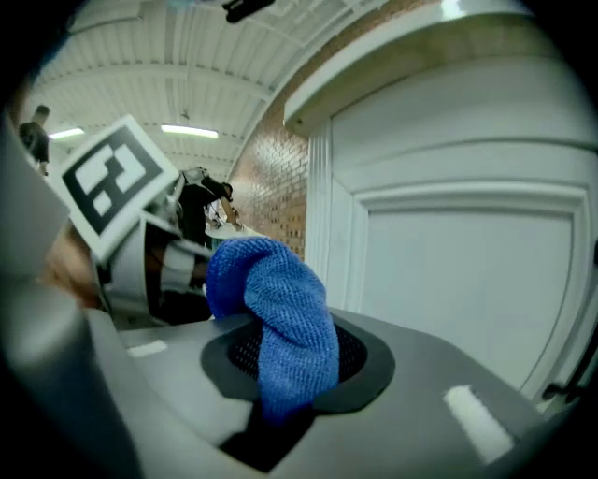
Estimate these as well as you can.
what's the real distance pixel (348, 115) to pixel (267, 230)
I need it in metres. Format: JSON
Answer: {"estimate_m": 1.451}
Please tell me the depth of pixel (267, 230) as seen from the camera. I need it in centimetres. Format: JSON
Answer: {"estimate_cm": 153.2}
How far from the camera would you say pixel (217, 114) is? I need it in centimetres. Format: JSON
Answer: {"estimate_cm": 219.1}
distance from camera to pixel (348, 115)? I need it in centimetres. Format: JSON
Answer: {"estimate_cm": 14.6}
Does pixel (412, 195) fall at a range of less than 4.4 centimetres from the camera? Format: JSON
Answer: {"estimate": false}
